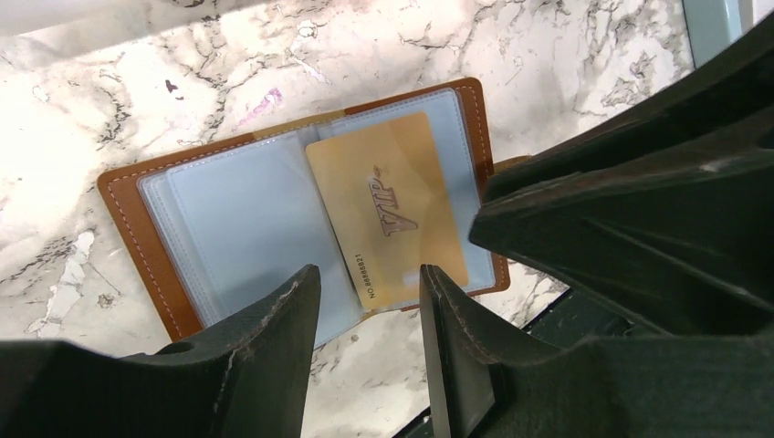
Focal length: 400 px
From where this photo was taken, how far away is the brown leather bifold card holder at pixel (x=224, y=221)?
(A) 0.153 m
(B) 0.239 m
A
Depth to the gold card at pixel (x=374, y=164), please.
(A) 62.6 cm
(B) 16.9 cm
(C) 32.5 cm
B
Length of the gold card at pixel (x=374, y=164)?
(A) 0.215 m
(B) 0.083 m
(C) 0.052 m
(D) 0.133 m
B
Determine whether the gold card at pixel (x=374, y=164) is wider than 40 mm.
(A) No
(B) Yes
B
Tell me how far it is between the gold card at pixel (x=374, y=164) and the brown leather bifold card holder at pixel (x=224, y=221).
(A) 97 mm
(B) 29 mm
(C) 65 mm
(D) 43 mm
C
